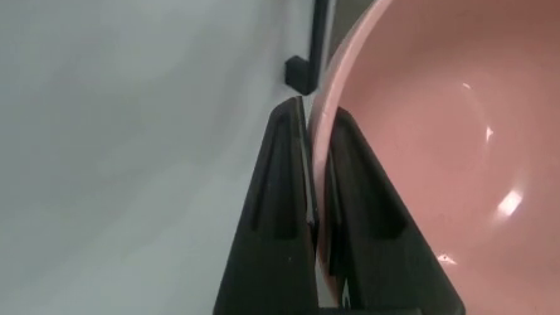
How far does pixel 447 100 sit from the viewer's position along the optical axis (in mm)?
144

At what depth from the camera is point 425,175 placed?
0.484 ft

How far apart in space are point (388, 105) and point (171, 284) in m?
0.248

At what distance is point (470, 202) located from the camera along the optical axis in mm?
152

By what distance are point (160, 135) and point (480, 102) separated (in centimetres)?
13.4

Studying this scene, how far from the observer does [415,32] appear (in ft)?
0.405

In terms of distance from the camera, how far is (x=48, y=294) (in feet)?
0.693

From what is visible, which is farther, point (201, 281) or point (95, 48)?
point (201, 281)

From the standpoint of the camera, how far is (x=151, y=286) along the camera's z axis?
0.297m

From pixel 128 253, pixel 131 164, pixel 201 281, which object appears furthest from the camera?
pixel 201 281

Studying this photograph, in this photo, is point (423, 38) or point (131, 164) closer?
point (423, 38)

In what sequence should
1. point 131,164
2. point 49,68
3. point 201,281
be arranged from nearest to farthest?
point 49,68 < point 131,164 < point 201,281

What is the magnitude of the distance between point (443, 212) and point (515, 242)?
0.028 meters

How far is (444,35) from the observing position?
12.9 cm

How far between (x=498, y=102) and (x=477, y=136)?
14 millimetres

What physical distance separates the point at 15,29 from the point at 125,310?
0.763 feet

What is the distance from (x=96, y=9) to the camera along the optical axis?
0.406 ft

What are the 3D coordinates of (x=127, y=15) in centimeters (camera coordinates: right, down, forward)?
(-5.0, -4.7, 13.3)

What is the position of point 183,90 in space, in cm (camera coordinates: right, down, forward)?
(-4.2, -2.9, 17.8)

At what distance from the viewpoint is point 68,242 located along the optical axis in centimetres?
19.4

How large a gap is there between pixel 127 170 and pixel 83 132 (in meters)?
0.037

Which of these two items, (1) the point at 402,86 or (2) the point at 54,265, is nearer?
(1) the point at 402,86

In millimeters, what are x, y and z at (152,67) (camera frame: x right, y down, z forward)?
(-49, -35, 157)
